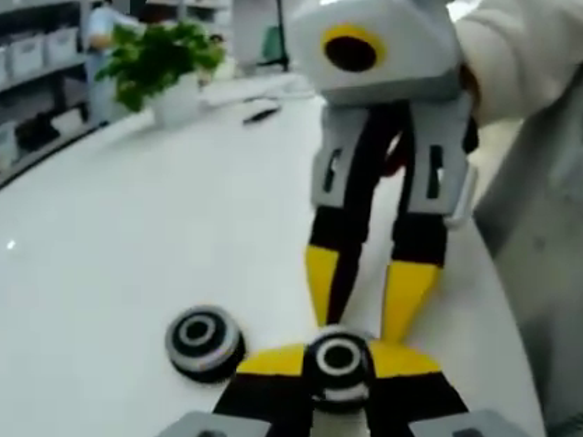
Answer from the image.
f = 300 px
How far back from the lens is pixel (565, 285)? 127 mm
Pixel (397, 2) vs pixel (399, 246): is the first one farther from the camera? no
Okay, pixel (572, 313) versus pixel (357, 0): which one's closer to the camera? pixel (357, 0)
Camera distance of pixel (139, 278)? 214 mm
Is pixel (572, 158) out past 300 mm from the camera? no
